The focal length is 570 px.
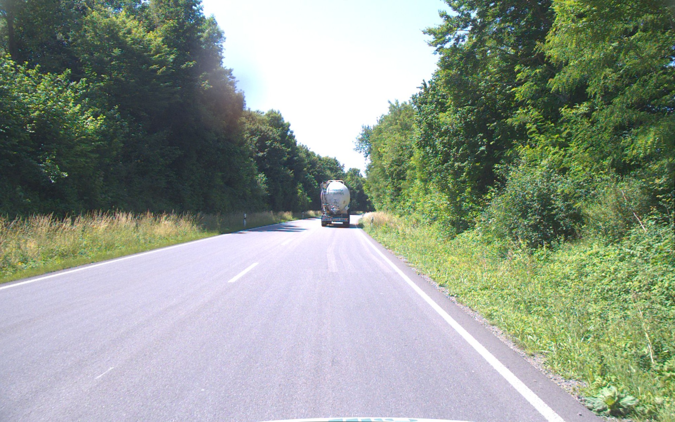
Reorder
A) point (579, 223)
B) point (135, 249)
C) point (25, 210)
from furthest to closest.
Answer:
point (25, 210)
point (135, 249)
point (579, 223)

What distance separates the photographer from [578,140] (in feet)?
59.8

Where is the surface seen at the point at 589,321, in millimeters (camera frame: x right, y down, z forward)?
(3273, 1443, 7535)

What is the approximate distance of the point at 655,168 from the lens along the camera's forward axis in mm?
11995

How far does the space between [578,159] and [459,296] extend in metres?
8.25

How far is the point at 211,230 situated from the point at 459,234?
1565cm

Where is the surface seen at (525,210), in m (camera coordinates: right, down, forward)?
(5.55, 0.09, 17.31)

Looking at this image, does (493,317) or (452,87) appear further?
(452,87)

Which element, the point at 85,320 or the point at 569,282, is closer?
the point at 85,320

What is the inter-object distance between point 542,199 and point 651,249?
577cm

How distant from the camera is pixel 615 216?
44.7 feet

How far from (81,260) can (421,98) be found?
76.9 ft

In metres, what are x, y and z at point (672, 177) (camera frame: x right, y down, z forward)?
(6.73, -0.58, 11.59)

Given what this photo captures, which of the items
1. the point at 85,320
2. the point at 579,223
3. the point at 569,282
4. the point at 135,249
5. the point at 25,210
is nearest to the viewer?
the point at 85,320

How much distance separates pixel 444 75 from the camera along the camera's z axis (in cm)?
2033

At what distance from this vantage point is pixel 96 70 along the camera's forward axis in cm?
3218

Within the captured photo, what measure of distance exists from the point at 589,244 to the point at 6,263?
13.5 m

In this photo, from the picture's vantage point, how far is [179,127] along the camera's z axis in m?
42.7

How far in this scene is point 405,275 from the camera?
13.4 meters

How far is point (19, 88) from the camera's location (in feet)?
71.9

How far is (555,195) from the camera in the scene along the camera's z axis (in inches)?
661

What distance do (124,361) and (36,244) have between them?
11.6 m

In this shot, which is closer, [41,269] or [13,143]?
[41,269]
